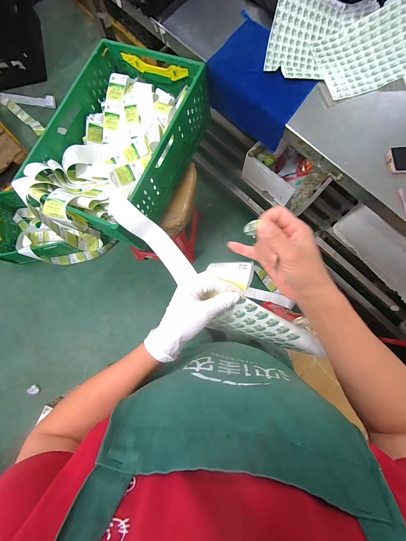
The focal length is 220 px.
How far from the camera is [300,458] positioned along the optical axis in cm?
18.6

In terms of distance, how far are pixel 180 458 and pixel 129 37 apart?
2.40 meters

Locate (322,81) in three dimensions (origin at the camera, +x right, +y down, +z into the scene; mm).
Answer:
(360, -571, 673)

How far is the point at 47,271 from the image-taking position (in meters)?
1.62

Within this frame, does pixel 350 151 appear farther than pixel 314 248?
Yes

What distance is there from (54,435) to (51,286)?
5.248 feet

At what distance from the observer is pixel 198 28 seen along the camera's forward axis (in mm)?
743

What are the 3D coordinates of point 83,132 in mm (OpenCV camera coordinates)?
(-452, -519, 842)

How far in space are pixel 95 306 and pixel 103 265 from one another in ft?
0.96

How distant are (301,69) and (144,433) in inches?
37.99

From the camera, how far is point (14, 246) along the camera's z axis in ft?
5.67

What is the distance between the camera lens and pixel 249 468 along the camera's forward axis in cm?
17.4

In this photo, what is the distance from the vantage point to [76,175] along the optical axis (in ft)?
2.77

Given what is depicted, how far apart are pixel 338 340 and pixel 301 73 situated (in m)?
0.80

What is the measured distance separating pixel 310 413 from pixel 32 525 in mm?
254

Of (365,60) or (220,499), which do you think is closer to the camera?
(220,499)

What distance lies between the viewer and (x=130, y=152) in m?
0.87

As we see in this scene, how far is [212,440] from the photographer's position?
20.2 centimetres

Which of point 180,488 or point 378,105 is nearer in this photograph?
point 180,488

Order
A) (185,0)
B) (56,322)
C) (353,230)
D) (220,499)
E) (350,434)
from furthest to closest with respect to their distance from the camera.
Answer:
(56,322) → (353,230) → (185,0) → (350,434) → (220,499)

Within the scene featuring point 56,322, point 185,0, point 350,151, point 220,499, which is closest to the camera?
point 220,499

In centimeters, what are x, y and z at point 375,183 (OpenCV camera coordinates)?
(48.9, -24.7, 63.3)

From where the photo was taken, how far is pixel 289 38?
69.1cm
